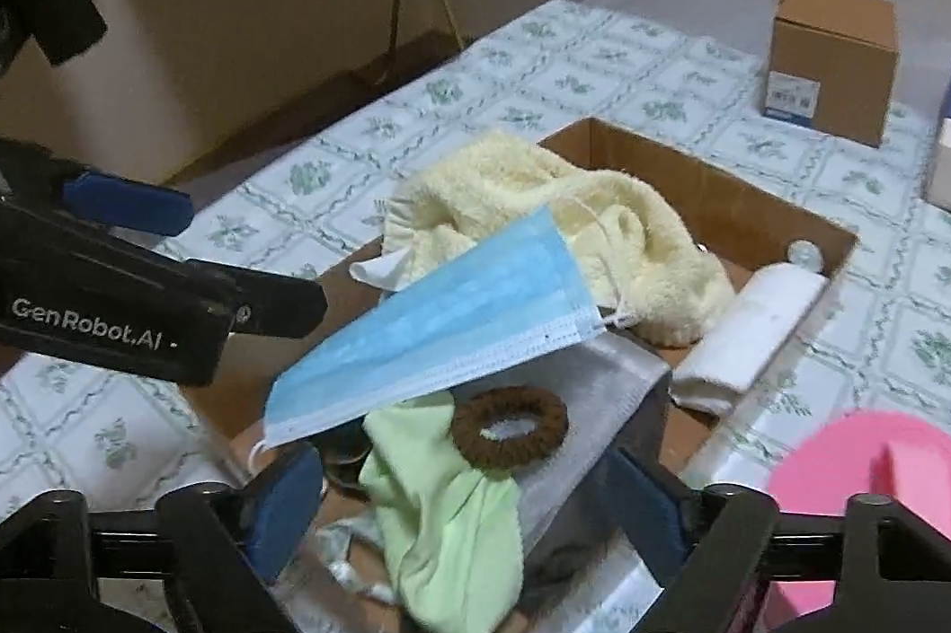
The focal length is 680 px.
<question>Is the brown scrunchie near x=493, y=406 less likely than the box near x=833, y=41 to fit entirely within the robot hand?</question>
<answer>no</answer>
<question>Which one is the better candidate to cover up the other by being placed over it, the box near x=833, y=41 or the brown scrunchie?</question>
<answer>the box</answer>
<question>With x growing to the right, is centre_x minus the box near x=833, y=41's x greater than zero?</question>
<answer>no</answer>
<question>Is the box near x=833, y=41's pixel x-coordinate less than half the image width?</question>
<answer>no</answer>
